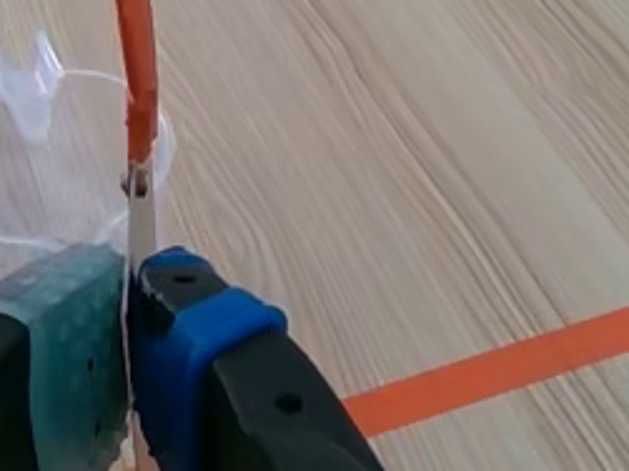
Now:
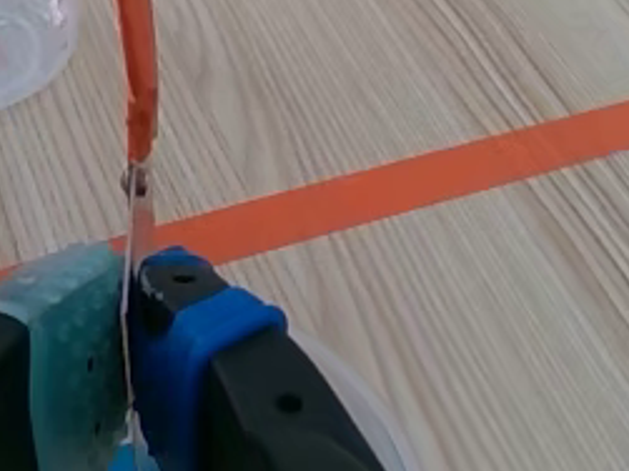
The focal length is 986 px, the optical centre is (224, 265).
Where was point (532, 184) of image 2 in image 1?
[531, 390]
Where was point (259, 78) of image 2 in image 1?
[309, 301]
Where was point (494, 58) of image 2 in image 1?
[503, 276]
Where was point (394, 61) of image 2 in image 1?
[419, 281]
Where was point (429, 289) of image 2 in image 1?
out of view
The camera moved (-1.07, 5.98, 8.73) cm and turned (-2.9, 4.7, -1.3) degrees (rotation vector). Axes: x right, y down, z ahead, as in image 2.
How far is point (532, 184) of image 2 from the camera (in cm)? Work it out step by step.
In image 1: (531, 390)
Lens distortion: small
With the camera's turn undone = (531, 390) rotated by (2.9, -4.7, 1.3) degrees = (441, 343)
Parallax in y = 343 - 184 = 159 px
Pixels from centre = 343 - 265 = 78 px
Depth = (focal length * move down - pixels from centre * move ahead) / parallax = (986 * 5.98 - 78 * 8.73) / 159 = (5896.28 - 680.94) / 159 = 5215.34 / 159 = 32.8 cm
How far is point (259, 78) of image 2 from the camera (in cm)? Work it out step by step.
In image 1: (309, 301)
Lens distortion: small
With the camera's turn undone = (309, 301) rotated by (2.9, -4.7, 1.3) degrees = (228, 252)
Parallax in y = 252 - 78 = 174 px
Pixels from centre = 252 - 265 = -13 px
Depth = (focal length * move down - pixels from centre * move ahead) / parallax = (986 * 5.98 - (-13) * 8.73) / 174 = (5896.28 - (-113.49)) / 174 = 6009.77 / 174 = 34.5 cm
